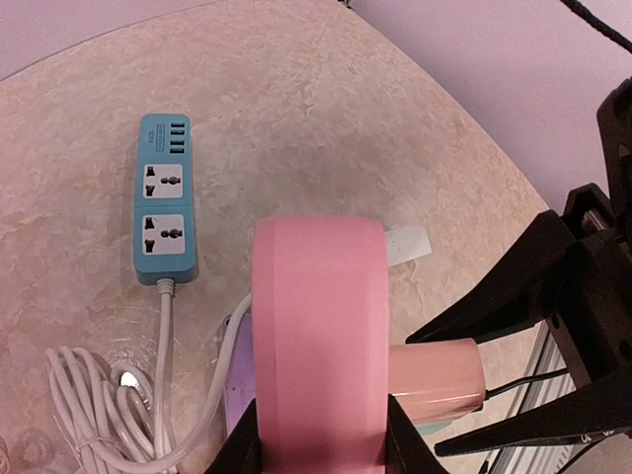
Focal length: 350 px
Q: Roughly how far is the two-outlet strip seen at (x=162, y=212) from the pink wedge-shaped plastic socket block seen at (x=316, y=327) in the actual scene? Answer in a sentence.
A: It comes to 9.0 inches.
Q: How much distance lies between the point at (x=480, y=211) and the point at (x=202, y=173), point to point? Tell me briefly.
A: Straight line: 14.7 inches.
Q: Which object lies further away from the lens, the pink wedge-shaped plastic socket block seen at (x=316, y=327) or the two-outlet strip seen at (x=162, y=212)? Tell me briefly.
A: The two-outlet strip, I'd say.
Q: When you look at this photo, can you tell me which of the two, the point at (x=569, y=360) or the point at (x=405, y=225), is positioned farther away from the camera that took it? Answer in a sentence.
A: The point at (x=405, y=225) is further.
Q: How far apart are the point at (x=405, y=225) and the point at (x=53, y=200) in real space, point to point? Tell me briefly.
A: 14.5 inches
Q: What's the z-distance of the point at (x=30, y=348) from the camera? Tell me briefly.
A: 7.8 inches from the camera.
